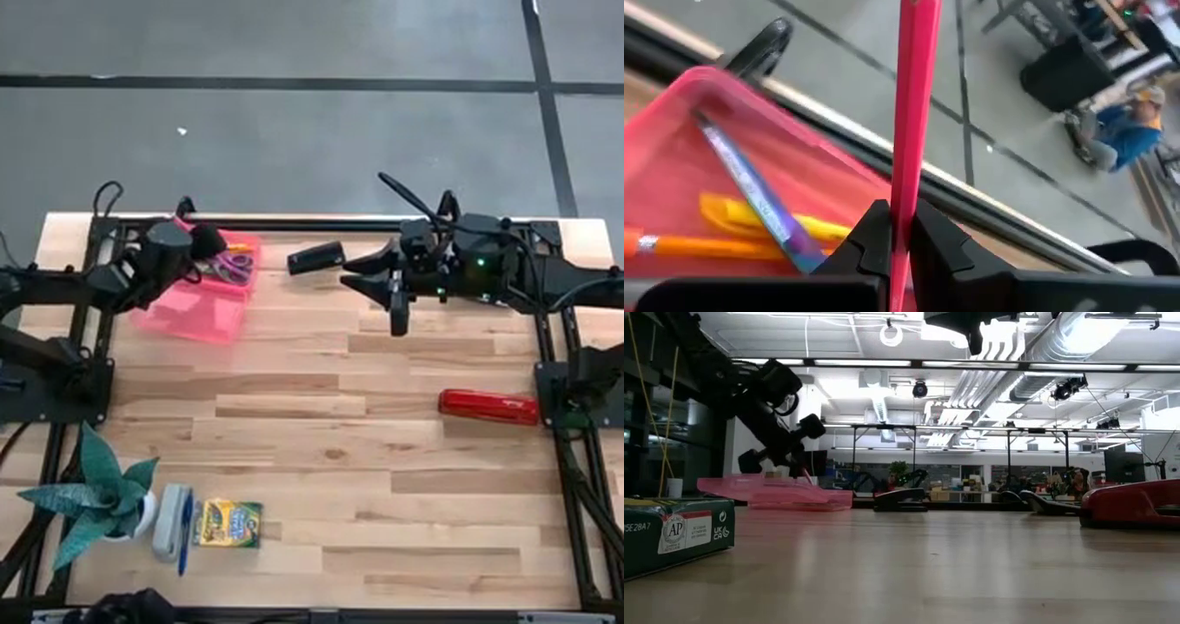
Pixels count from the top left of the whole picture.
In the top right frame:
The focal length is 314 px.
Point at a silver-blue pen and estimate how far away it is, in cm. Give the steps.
Position in the image: (750, 182)
Edges: (746, 199), (766, 183)
Size in the image = sqrt((766 - 746)^2 + (199 - 183)^2) = 26 px
True size ≈ 1.3 cm
Distance from the camera = focal length * true size / size in the image = 314 * 1.3 / 26 = 15.7 cm
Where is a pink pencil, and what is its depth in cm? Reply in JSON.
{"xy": [914, 100], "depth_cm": 7.1}
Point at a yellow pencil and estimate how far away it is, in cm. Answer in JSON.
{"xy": [738, 212], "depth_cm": 15.7}
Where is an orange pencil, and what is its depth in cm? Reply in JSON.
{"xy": [676, 245], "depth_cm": 13.5}
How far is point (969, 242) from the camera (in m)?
0.074
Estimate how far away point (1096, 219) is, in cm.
281.8
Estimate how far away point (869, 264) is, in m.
0.063
